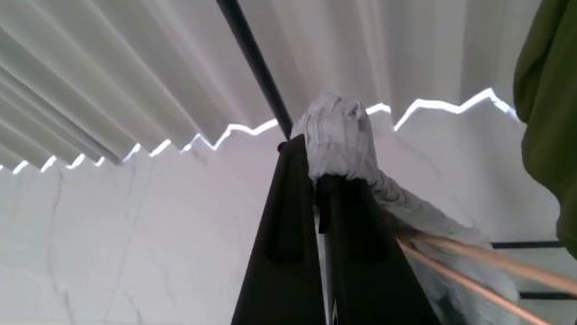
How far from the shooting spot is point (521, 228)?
1133 mm

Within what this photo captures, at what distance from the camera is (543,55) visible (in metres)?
0.63

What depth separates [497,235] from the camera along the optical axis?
3.726 ft

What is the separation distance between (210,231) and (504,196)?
104.8cm

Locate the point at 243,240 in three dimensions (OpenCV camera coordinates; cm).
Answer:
(-16.5, 29.5, 139.5)

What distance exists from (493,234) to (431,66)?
56.9cm

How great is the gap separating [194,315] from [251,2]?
1056mm

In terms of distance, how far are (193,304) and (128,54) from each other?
91.2 cm

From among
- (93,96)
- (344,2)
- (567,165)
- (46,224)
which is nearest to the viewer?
(567,165)

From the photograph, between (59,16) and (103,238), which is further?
(103,238)

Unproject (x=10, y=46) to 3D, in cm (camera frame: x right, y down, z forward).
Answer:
(-95.6, -40.0, 123.4)

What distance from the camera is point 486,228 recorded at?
1.15 m

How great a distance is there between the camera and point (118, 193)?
171.2 cm

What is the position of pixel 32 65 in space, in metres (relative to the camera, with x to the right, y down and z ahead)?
(-0.932, -0.353, 1.311)

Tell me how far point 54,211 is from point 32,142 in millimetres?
348

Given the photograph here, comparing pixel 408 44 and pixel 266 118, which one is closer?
pixel 408 44

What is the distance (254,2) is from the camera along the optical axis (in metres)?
1.09

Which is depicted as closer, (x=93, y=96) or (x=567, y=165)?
(x=567, y=165)

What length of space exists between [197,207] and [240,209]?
20.3cm

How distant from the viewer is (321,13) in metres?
1.11

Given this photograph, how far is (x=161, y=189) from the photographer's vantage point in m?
1.65

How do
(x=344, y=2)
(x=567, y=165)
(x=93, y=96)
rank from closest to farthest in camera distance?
1. (x=567, y=165)
2. (x=344, y=2)
3. (x=93, y=96)

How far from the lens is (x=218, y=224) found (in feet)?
4.82
